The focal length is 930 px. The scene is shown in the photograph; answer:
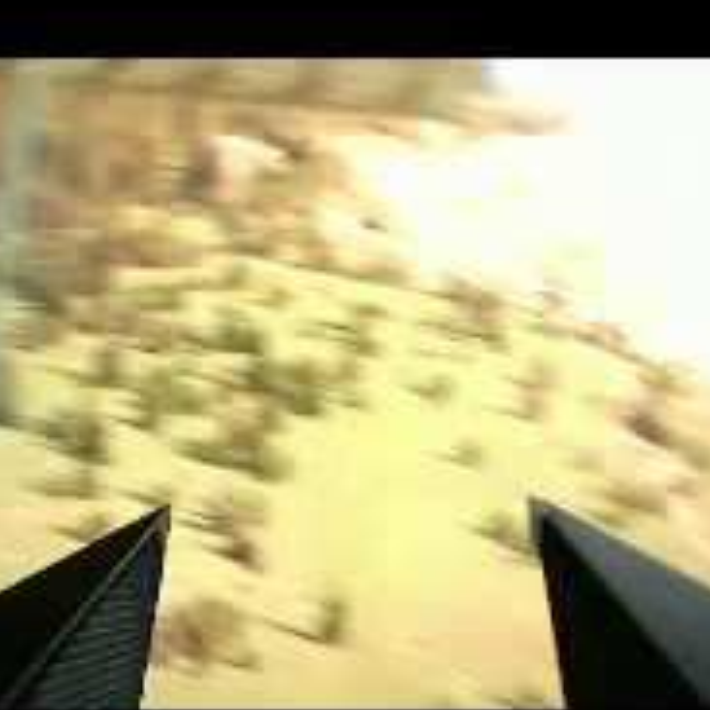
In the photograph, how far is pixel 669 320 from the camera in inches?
14.60

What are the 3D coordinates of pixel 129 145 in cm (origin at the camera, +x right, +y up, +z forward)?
(-8.9, 8.3, 36.9)

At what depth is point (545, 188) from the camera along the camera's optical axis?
1.213 ft

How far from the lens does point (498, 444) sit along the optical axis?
37.1 centimetres

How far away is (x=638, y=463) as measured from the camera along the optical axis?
1.217 feet

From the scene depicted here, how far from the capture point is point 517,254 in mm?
370

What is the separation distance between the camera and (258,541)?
37.0cm

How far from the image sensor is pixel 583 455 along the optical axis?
0.371 metres

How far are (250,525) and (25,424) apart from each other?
0.099m

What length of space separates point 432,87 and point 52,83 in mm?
149

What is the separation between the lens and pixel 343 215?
37.0 cm

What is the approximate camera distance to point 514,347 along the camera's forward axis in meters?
0.371

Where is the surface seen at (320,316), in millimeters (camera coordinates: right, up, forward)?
(-14, 15, 370)

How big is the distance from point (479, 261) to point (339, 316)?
5.9 cm

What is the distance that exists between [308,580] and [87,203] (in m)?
0.174

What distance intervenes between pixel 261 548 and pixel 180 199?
5.62 inches

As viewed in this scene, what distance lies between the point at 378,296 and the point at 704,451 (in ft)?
0.469

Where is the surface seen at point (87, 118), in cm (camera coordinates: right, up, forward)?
(-10.6, 9.3, 36.9)
